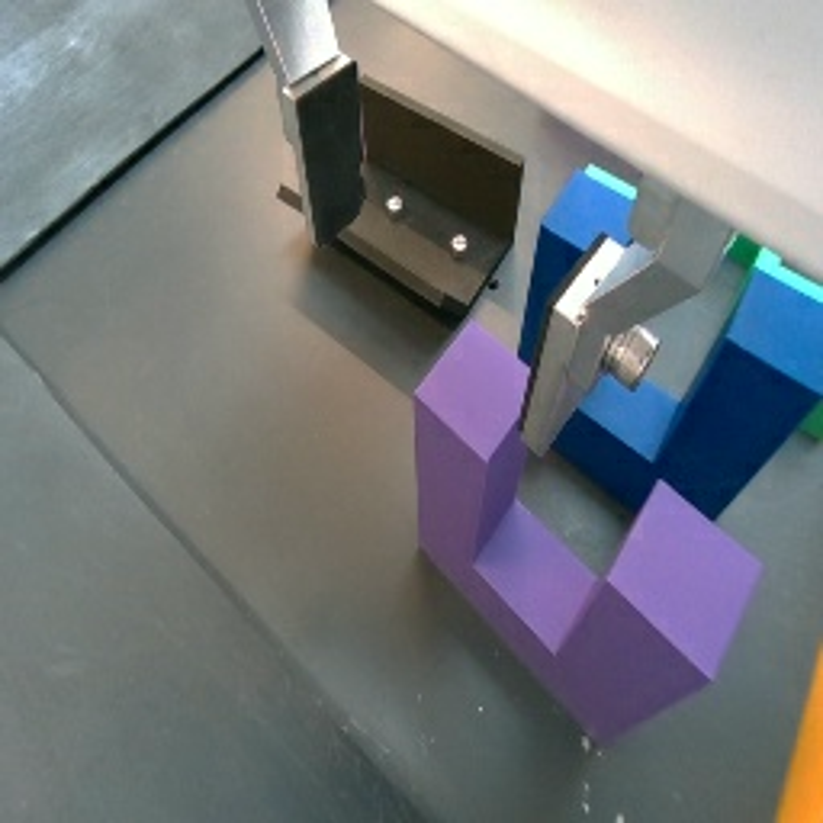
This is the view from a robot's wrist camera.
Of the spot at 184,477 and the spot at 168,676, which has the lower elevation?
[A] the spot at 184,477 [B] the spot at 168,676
[A] the spot at 184,477
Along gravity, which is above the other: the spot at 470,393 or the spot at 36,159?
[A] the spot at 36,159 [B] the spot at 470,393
[B] the spot at 470,393
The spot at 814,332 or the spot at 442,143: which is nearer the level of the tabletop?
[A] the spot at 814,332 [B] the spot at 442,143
[B] the spot at 442,143
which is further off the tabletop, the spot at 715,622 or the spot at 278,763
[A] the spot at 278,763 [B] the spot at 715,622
[B] the spot at 715,622
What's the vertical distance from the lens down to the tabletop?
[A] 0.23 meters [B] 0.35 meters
[A] 0.23 meters
